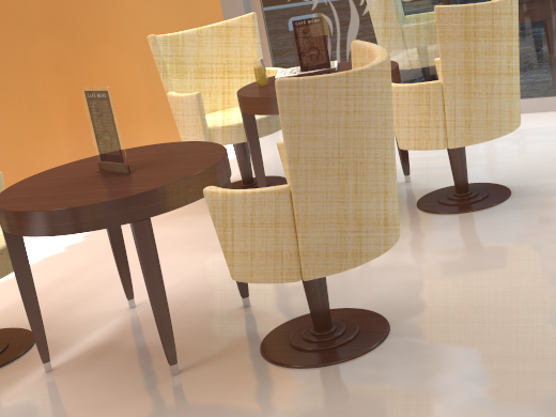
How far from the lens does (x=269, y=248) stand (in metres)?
3.04

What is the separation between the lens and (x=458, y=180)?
15.4 feet

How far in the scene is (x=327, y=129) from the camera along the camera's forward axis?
2.90 m

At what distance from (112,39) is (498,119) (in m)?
2.80

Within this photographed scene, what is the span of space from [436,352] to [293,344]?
534 mm

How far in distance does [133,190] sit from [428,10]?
12.3 feet

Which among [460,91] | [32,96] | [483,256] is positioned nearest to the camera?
[483,256]

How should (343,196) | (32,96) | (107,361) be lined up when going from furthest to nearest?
(32,96)
(107,361)
(343,196)

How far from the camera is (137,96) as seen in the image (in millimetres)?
6287

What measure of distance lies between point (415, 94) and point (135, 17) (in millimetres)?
2627

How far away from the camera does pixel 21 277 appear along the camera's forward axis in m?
3.55

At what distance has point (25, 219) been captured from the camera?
330 cm

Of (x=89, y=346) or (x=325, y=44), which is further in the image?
(x=325, y=44)

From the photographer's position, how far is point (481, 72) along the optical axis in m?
4.23

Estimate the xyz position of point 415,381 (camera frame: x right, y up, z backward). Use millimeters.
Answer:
(437, -546, -3022)

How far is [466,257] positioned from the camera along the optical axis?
13.0 ft

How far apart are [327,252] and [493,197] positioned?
6.11 feet

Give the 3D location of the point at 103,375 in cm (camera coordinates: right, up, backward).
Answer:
(-63, -61, -354)

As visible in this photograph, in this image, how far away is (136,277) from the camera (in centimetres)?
456

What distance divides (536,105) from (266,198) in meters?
3.79

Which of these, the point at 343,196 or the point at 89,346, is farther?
the point at 89,346

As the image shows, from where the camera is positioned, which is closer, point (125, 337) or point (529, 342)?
point (529, 342)

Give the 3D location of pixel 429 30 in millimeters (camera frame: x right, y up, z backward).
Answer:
(1048, 1233, -6469)
